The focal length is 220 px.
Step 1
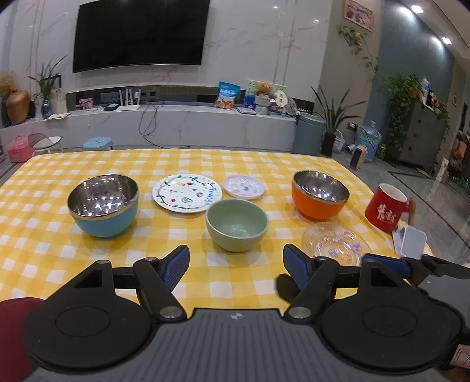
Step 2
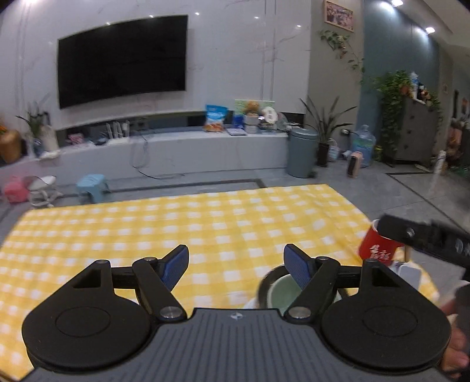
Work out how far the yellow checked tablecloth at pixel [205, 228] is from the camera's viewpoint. Around 553 millimetres.
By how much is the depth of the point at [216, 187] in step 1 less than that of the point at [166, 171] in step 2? 1321 millimetres.
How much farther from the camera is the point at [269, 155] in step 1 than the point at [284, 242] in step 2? 223 millimetres.
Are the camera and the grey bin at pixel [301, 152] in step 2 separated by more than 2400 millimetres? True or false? False.
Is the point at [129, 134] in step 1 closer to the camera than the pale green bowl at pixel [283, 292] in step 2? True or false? False.
